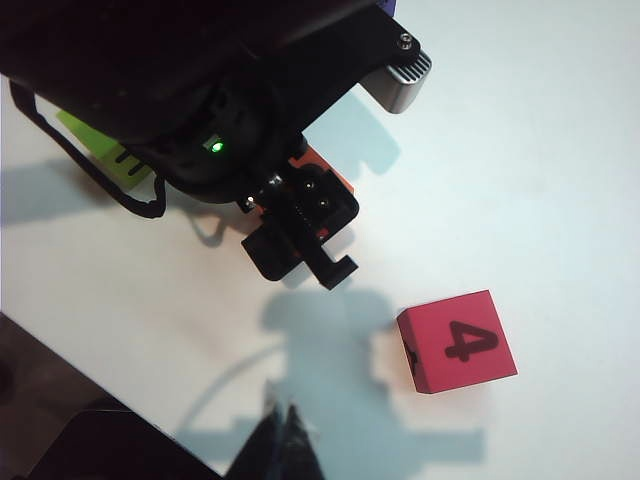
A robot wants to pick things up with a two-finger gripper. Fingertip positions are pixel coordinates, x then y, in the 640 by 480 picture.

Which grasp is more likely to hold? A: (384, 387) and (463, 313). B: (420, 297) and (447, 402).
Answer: B

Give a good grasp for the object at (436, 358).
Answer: [[391, 359], [505, 330]]

